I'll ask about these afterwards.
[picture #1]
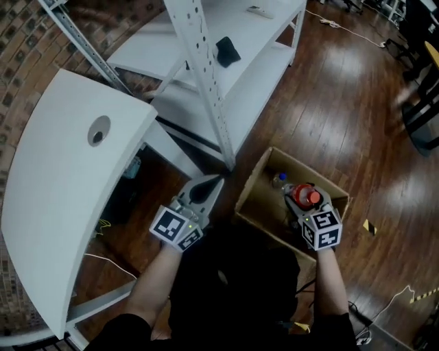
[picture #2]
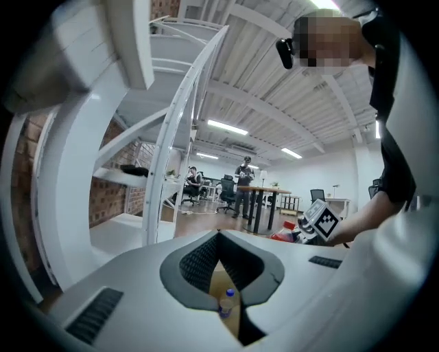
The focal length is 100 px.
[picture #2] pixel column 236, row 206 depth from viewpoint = 2.48 metres
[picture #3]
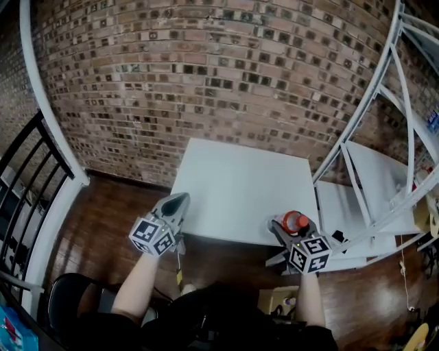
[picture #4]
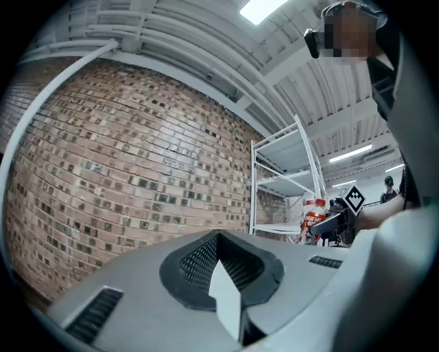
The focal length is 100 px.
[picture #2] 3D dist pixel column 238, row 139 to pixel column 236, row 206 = 2.63 metres
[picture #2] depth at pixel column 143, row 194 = 1.41 metres
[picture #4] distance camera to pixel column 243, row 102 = 1.34 metres
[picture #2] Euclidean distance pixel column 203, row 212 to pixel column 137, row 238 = 2.02 metres
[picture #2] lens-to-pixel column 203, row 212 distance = 2.49 metres
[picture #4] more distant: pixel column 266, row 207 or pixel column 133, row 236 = Pixel column 266, row 207
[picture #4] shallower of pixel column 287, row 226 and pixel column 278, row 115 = Pixel column 287, row 226
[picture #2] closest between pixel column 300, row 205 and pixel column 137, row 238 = Pixel column 137, row 238
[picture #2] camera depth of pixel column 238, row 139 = 3.95 metres
